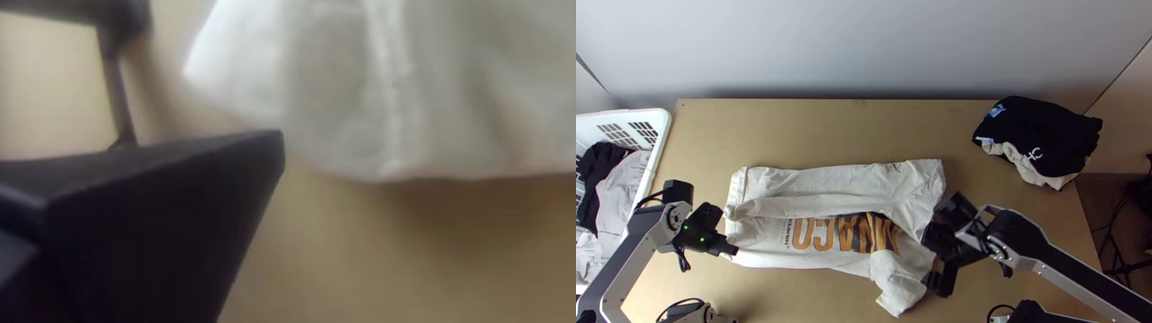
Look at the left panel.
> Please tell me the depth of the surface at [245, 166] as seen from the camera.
98 millimetres.
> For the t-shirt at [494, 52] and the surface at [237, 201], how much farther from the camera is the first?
62 millimetres.
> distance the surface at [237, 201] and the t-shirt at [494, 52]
115 millimetres.
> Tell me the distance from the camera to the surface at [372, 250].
234 millimetres.
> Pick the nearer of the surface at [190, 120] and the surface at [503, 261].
The surface at [503, 261].
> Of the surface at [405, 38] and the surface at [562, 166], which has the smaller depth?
The surface at [405, 38].
